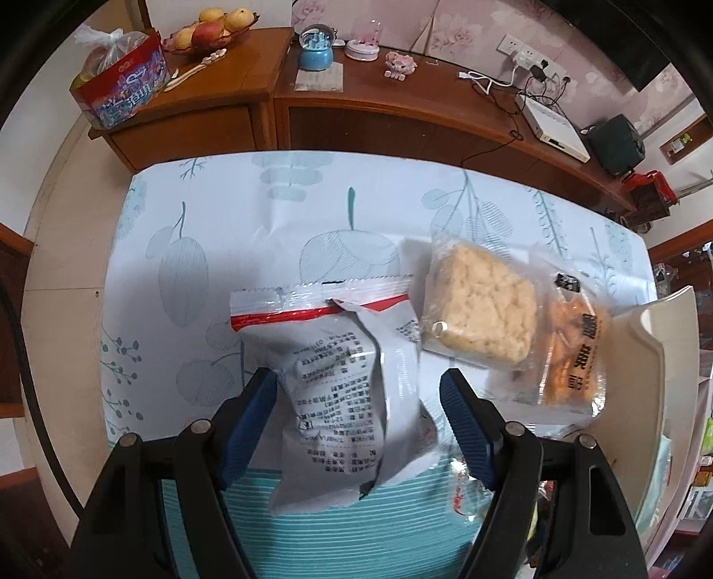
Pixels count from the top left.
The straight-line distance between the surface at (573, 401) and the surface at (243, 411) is 193 mm.
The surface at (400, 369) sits 97 mm from the camera.
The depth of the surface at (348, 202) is 164 mm.
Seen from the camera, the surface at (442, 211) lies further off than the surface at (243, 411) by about 94 mm.
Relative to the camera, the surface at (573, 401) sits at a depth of 131 mm.
